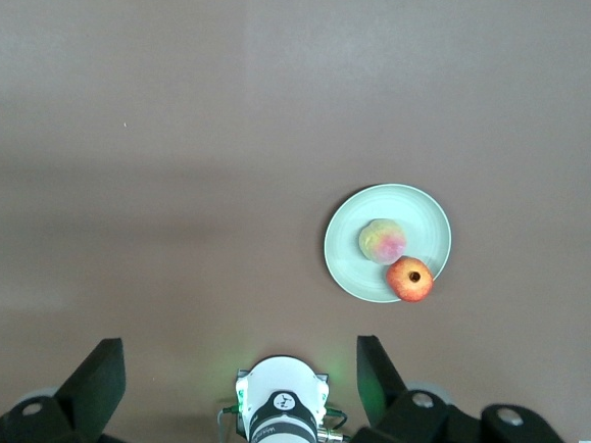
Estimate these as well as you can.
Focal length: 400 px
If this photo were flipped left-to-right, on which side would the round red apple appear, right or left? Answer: left
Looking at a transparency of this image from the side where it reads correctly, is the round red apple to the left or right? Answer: right
